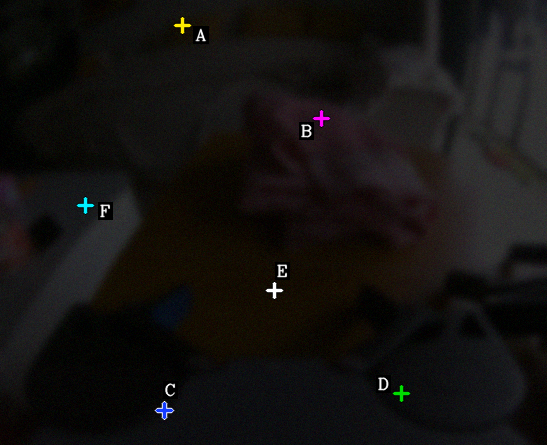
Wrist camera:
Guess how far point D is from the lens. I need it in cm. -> 4.5 cm.
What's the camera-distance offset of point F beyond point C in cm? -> 39.7 cm.
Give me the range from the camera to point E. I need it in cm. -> 16.1 cm.
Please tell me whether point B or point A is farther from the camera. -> Point A.
